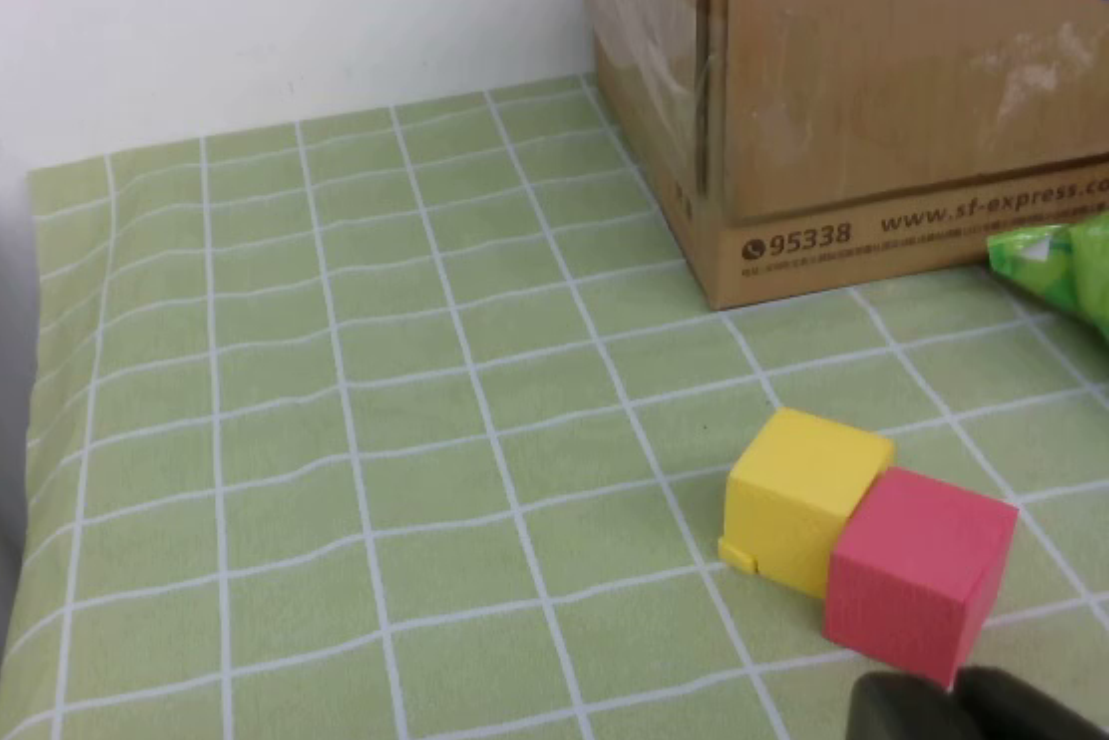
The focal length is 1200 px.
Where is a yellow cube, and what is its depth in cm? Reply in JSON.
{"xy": [804, 495], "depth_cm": 33.2}
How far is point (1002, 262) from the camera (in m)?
0.426
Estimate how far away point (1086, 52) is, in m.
0.399
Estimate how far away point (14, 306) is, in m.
0.676
